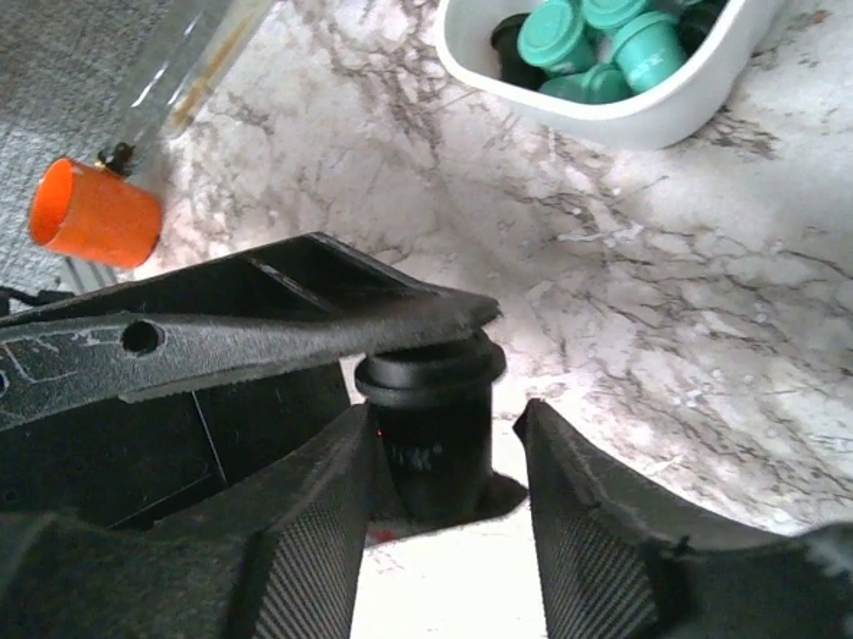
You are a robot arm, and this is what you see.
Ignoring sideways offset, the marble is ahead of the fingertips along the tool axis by 11 cm.
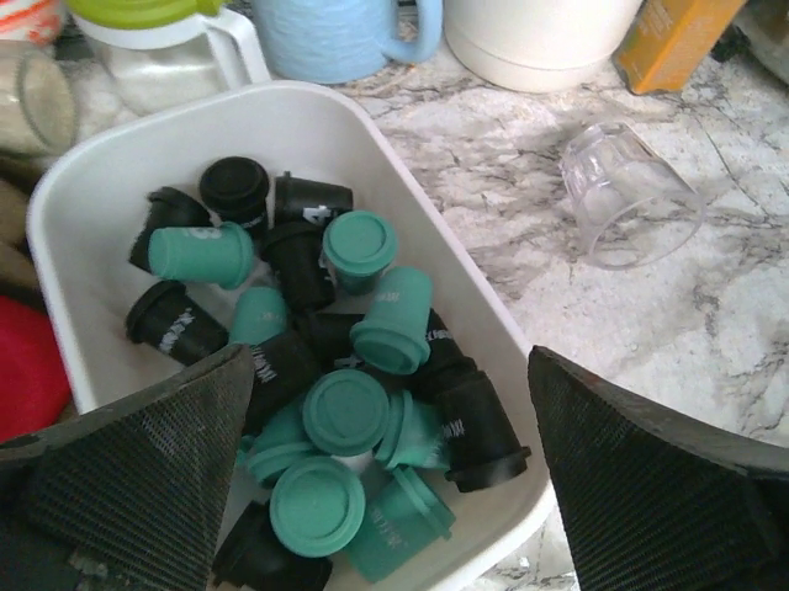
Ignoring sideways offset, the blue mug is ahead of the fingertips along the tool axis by 24 cm.
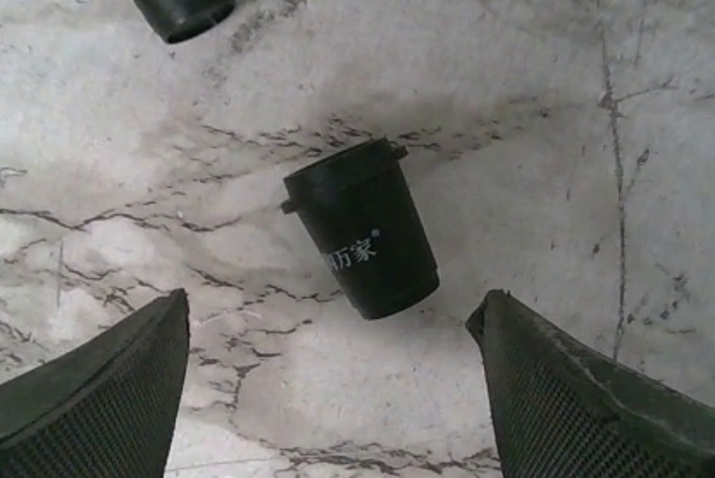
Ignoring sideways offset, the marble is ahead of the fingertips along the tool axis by 9 cm.
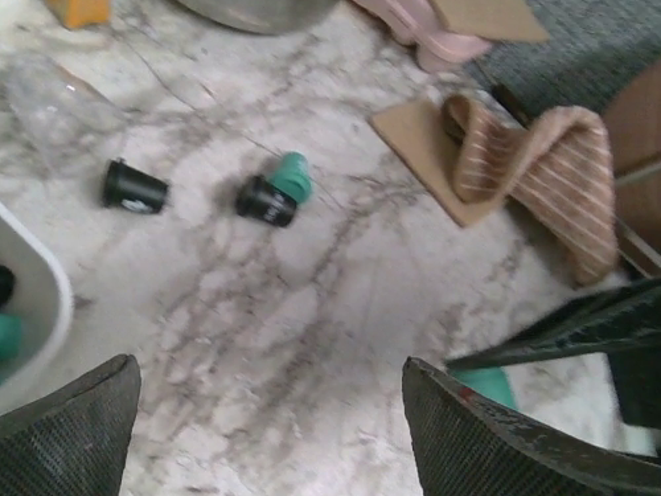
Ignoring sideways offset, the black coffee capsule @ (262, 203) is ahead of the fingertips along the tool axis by 23 cm.
